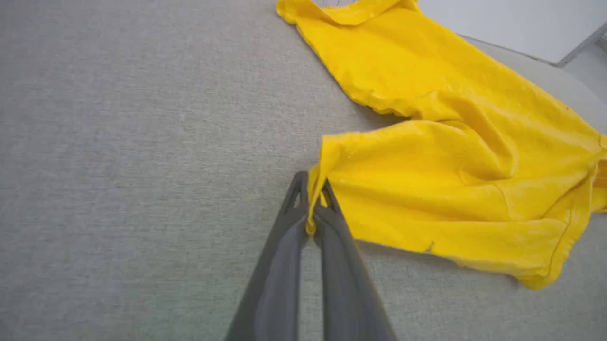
What distance separates point (472, 65) from the camera in inches? Tell me briefly. Answer: About 10.9 inches from the camera.
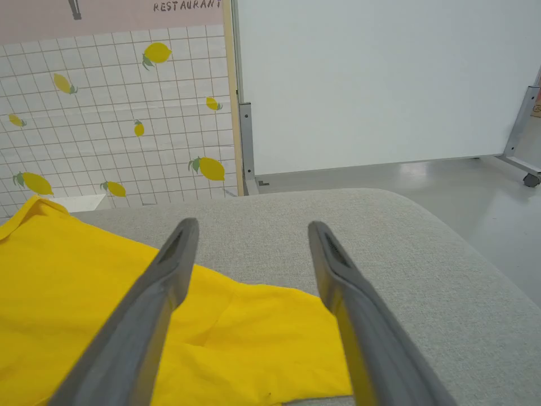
What distance separates point (451, 163) from the camera in inches? Tell me briefly. Answer: About 52.6 inches from the camera.
